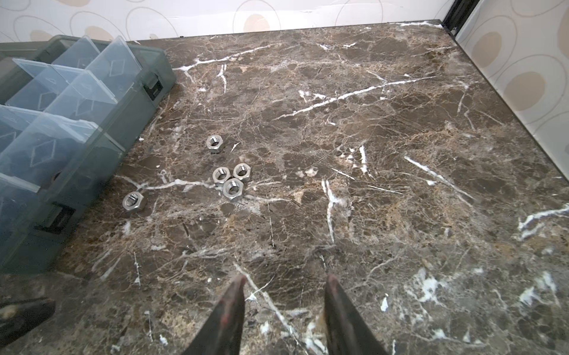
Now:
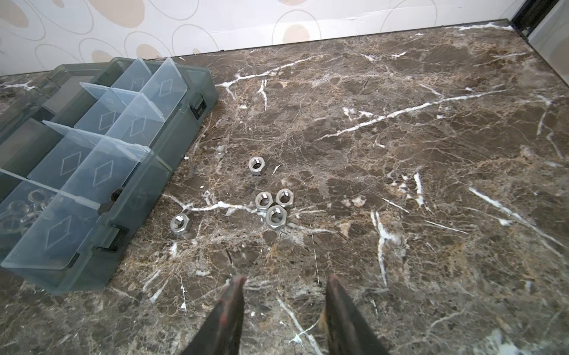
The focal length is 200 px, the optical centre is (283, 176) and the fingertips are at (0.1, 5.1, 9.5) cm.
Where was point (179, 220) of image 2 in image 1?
[132, 198]
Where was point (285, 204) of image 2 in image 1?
[242, 177]
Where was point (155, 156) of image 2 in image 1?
[103, 133]
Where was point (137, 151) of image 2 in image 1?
[83, 128]
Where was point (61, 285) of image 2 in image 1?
out of view
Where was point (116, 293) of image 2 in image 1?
[60, 276]
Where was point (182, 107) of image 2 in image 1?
[134, 85]
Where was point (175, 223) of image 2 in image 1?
[128, 201]
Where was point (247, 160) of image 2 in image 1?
[205, 139]
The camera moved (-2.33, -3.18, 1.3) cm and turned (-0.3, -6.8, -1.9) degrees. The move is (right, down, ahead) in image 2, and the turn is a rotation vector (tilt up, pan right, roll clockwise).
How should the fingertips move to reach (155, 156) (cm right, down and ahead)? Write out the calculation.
Same point in image 1: (103, 133)
Lens distortion: small
Without the rotation = (103, 133) rotated by (0.3, 6.8, 1.9) degrees = (143, 131)
Disparity in y = 131 − 156 = -25 px
Pixels from centre = 131 − 176 = -45 px
Depth = (focal length × move down − pixels from centre × move ahead) / disparity = (200 × (-3.18) − (-45) × 1.3) / (-25) = (-636 − (-58.5)) / (-25) = -577.5 / (-25) = 23.1 cm
Right of the camera ≈ -14.9 cm
Down from the camera ≈ -2.2 cm
From the fingertips = (right, down, depth) − fingertips = (-14.9, -2.2, 23.1) − (0.1, 5.1, 9.5) = (-15.0, -7.3, 13.6) cm
Between the fingers? no
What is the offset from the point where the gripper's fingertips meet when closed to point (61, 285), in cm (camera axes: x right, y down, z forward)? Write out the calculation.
Same point in image 1: out of view, so can't triangulate
Depth ≈ 17.9 cm
Right of the camera ≈ -20.0 cm
Down from the camera ≈ 9.3 cm
From the fingertips = (right, down, depth) − fingertips = (-20.0, 9.3, 17.9) − (0.1, 5.1, 9.5) = (-20.1, 4.2, 8.4) cm
Between the fingers? no
